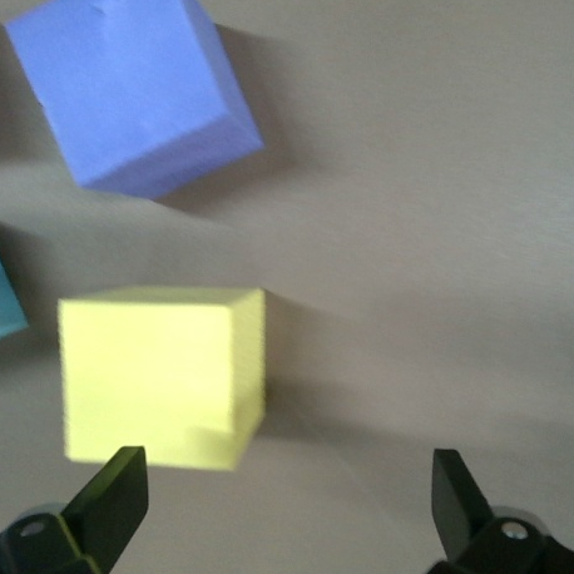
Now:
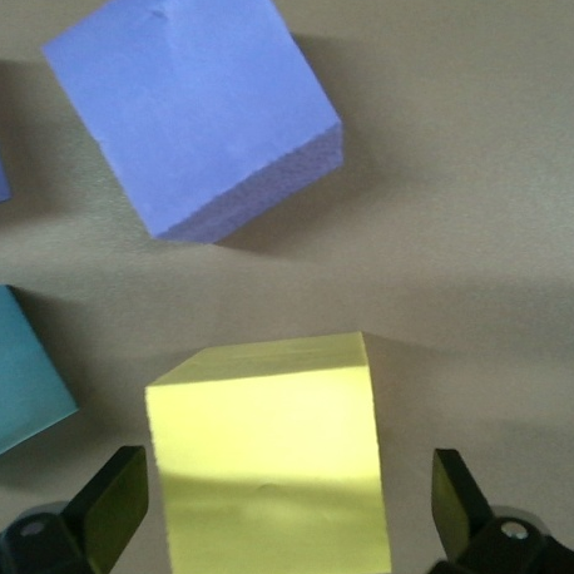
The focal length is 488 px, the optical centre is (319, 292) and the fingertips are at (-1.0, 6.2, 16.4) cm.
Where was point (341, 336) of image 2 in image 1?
[242, 289]
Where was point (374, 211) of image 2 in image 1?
[285, 189]
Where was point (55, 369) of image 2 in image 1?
[12, 287]
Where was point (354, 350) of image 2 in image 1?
[234, 297]
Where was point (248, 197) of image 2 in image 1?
[166, 164]
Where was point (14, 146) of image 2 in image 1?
out of view
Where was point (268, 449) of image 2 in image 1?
[149, 364]
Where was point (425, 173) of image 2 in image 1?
[331, 163]
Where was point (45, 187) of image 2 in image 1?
[18, 135]
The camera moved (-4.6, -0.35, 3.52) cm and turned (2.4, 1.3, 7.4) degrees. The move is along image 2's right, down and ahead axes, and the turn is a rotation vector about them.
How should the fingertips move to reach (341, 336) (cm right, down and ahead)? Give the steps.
In image 1: (242, 289)
Lens distortion: small
Without the rotation = (242, 289) rotated by (-2.4, -1.3, -7.4) degrees = (232, 320)
Parallax in x = 232 - 341 = -109 px
Pixels from centre = 232 - 319 = -87 px
Depth = (focal length * move right - pixels from centre * move ahead) / parallax = (488 * (-4.6) - (-87) * 3.52) / (-109) = (-2244.8 - (-306.24)) / (-109) = -1938.56 / (-109) = 17.8 cm
Right of the camera = (x - centre x) * depth / focal length = (341 - 319) * 17.8 / 488 = 0.8 cm
Down from the camera = (y - centre y) * depth / focal length = (336 - 292) * 17.8 / 488 = 1.6 cm
From the fingertips = (right, down, depth) - fingertips = (0.8, 1.6, 17.8) - (-1.0, 6.2, 16.4) = (1.8, -4.6, 1.4) cm
Between the fingers? no
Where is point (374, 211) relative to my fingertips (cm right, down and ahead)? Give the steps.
In image 1: (285, 189)
Lens distortion: small
Without the rotation = (285, 189) rotated by (-2.4, -1.3, -7.4) degrees = (263, 216)
Parallax in x = 263 - 374 = -111 px
Pixels from centre = 263 - 319 = -56 px
Depth = (focal length * move right - pixels from centre * move ahead) / parallax = (488 * (-4.6) - (-56) * 3.52) / (-111) = (-2244.8 - (-197.12)) / (-111) = -2047.68 / (-111) = 18.4 cm
Right of the camera = (x - centre x) * depth / focal length = (374 - 319) * 18.4 / 488 = 2.1 cm
Down from the camera = (y - centre y) * depth / focal length = (211 - 292) * 18.4 / 488 = -3.1 cm
From the fingertips = (right, down, depth) - fingertips = (2.1, -3.1, 18.4) - (-1.0, 6.2, 16.4) = (3.1, -9.3, 2.0) cm
Between the fingers? no
